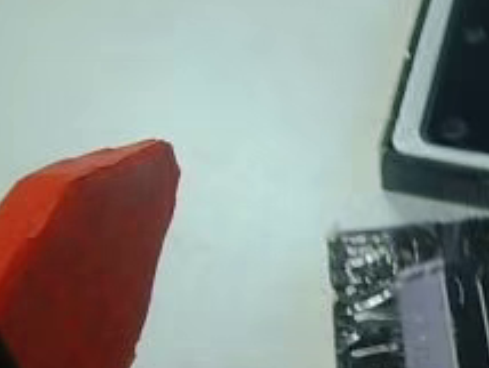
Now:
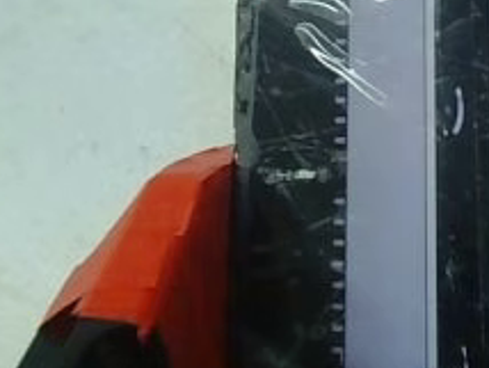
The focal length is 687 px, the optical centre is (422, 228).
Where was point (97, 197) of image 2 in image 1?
out of view
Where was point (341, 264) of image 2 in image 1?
out of view
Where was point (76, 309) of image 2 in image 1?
on the gripper
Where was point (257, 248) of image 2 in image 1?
out of view
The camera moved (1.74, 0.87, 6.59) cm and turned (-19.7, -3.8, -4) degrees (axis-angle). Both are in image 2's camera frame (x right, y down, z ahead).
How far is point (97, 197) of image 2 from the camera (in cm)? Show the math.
In image 1: out of view, so can't triangulate
Depth by eye ≈ 12.2 cm
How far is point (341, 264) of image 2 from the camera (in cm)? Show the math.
In image 1: out of view, so can't triangulate
Depth by eye ≈ 10.1 cm
